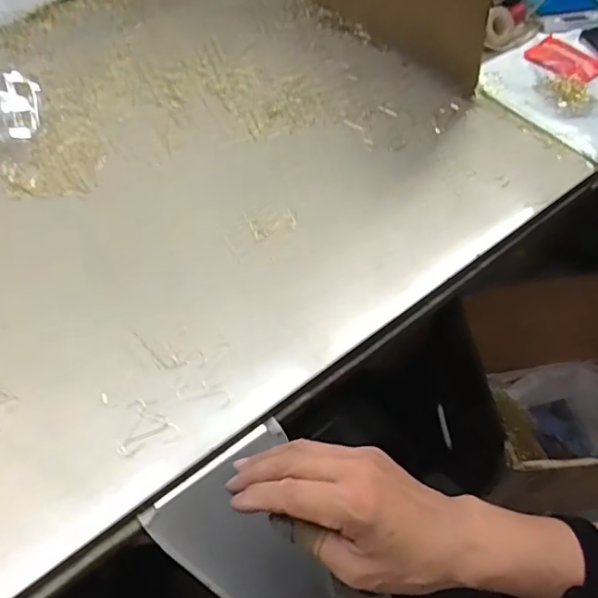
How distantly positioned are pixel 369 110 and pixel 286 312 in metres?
0.304

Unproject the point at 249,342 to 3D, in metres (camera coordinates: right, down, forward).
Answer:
(-0.042, 0.036, 0.442)

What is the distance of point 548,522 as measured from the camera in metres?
0.331

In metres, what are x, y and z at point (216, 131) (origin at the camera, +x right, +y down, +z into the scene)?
(-0.096, -0.194, 0.603)

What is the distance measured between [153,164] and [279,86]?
0.197 metres

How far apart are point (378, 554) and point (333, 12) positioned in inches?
28.67

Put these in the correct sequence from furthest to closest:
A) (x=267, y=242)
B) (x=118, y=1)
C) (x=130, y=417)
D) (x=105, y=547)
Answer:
(x=118, y=1) → (x=267, y=242) → (x=130, y=417) → (x=105, y=547)

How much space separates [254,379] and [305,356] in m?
0.046

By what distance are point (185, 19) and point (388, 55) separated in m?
0.299

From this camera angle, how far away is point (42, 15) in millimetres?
767

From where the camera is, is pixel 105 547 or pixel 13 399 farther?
pixel 13 399

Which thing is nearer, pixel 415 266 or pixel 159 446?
pixel 159 446

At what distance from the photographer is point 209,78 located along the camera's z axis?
0.665 meters

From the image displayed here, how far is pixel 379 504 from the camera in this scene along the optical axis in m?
0.286

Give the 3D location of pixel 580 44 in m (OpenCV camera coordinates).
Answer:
(0.390, -0.352, 0.706)

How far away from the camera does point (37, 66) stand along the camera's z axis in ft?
2.262

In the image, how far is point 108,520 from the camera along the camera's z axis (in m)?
0.365

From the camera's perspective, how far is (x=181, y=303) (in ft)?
1.523

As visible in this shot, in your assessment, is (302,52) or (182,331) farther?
(302,52)

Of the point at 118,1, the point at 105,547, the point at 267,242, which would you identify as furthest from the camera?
the point at 118,1

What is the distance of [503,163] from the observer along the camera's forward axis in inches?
22.25

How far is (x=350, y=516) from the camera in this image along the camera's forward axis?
0.279 meters

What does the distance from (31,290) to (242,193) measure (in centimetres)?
21.7
